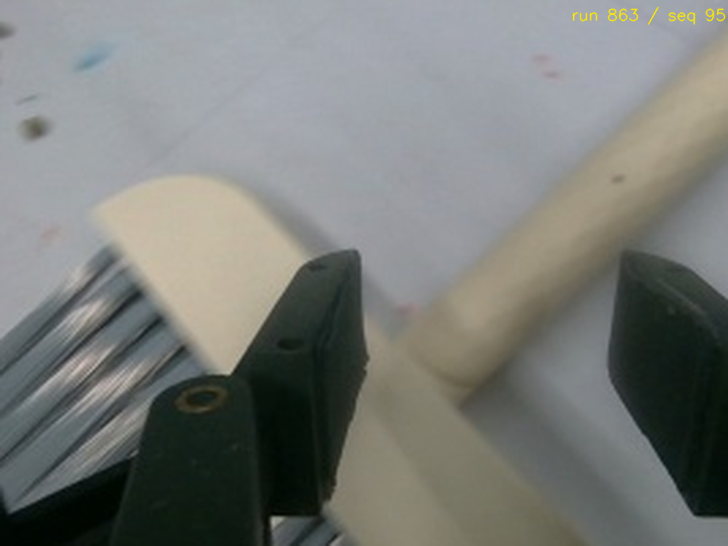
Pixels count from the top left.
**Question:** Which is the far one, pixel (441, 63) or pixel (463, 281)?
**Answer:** Pixel (441, 63).

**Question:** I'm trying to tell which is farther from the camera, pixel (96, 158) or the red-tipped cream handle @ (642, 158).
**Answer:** Pixel (96, 158).

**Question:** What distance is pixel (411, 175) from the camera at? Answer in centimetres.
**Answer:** ~16.1cm.

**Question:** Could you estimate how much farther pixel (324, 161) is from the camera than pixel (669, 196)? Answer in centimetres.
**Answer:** ~3.2cm.

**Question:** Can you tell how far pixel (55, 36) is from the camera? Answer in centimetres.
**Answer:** ~20.2cm.

